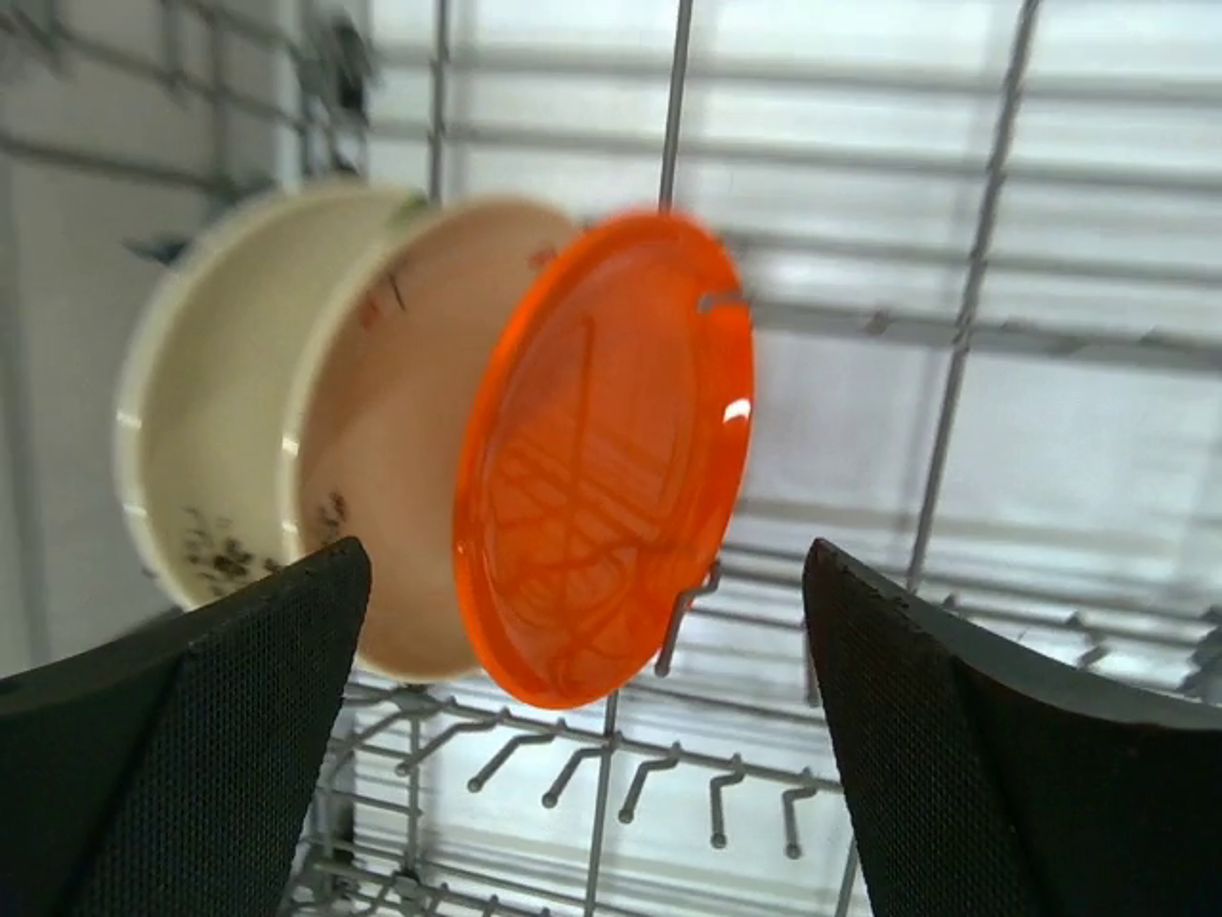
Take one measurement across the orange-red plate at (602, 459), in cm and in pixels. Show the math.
Physical span ≈ 14.2 cm
Opposite edges: (540, 708), (664, 211)
Apparent span = √((664 − 540)² + (708 − 211)²) = 512 px
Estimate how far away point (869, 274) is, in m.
0.283
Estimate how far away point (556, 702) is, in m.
0.218
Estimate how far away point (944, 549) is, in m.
0.302
